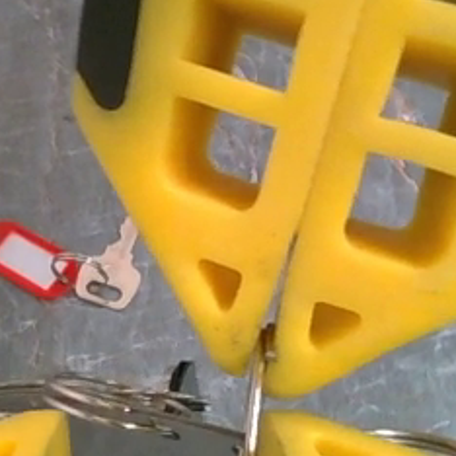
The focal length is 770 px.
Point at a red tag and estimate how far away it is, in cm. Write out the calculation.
Pixel: (10, 248)
Edges: (13, 281), (39, 237)
Size in the image = sqrt((39 - 13)^2 + (281 - 237)^2) = 51 px
Actual size ≈ 2.1 cm
Depth = focal length * actual size / size in the image = 770 * 2.1 / 51 = 31.7 cm
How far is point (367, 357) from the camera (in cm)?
8.1
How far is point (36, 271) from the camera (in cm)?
31.3
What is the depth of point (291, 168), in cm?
7.5
